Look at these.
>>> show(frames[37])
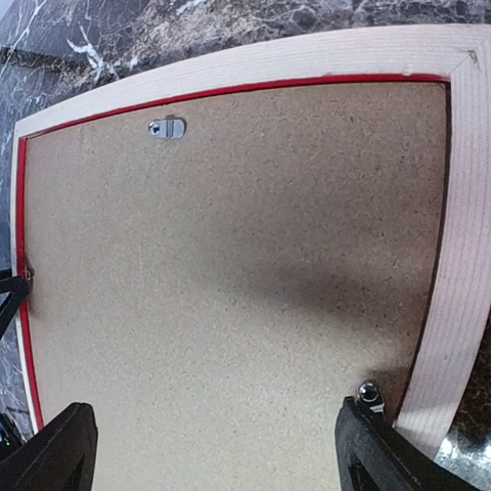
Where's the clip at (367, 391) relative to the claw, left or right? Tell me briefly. Looks like right.
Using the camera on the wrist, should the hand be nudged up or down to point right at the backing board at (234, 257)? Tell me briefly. Should be up.
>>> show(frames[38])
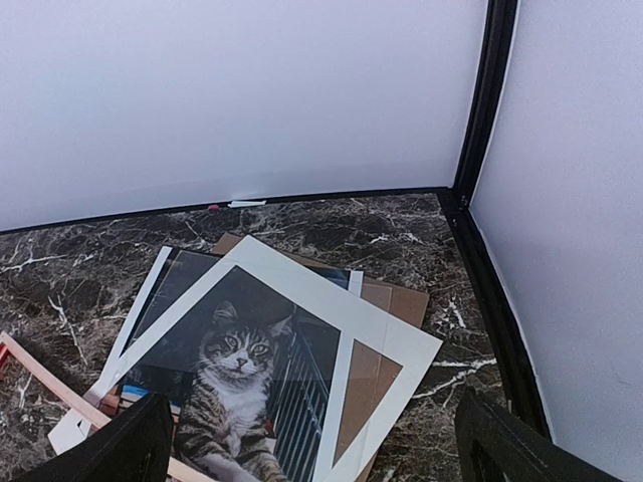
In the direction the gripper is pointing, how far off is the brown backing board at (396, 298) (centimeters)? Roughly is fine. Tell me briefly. Around 28 centimeters forward.
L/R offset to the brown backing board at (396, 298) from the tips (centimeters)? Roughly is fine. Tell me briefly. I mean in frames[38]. 10 centimeters right to line up with the brown backing board at (396, 298).
